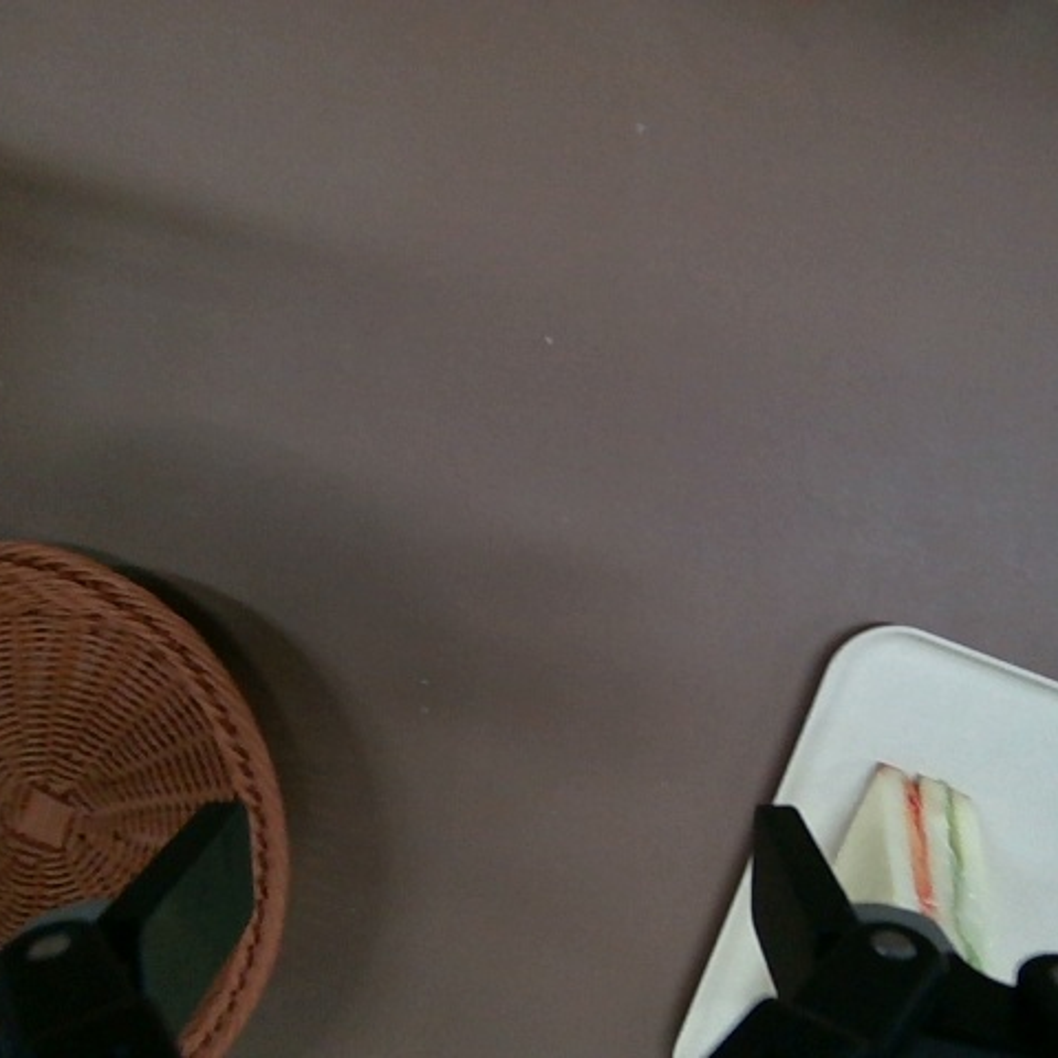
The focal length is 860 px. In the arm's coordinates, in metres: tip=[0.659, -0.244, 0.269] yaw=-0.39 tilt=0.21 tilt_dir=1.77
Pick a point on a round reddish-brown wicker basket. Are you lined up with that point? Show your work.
Round reddish-brown wicker basket: pixel (49, 721)
Where the gripper would land: (606, 648)
Offset right in the image ≈ -0.287 m
Offset up in the image ≈ -0.037 m
Image right, in the arm's axes = (cos(yaw), sin(yaw)) = (cos(-0.39), sin(-0.39)) = (0.925, -0.380)
Image up, in the arm's axes = (-sin(yaw), cos(yaw)) = (0.380, 0.925)
Move = offset right · image right + offset up · image up = -0.287 · (0.925, -0.380) + (-0.037) · (0.380, 0.925) = (-0.280, 0.075) m
Target = tip + move = (0.659, -0.244) + (-0.280, 0.075) = (0.379, -0.169) m
Distance to move = √((-0.280)² + 0.075²) = 0.290 m
Lined up (within 0.02 m)? 0.290 ≥ 0.02, so no
